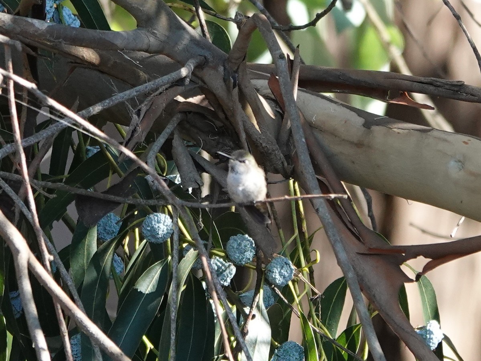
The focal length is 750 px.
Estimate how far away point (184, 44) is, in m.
0.508
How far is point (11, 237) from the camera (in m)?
0.367
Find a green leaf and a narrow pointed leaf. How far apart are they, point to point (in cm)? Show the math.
Green leaf: pixel (75, 179), depth: about 61.5 cm
Narrow pointed leaf: pixel (81, 250), depth: about 63.4 cm
Difference across the image: about 6.0 cm
Depth difference = 63.4 - 61.5 = 1.9 cm
Straight-line distance = sqrt(difference across the image^2 + depth difference^2) = sqrt(6.0^2 + 1.9^2) = 6.3 cm
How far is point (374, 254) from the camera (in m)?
0.475
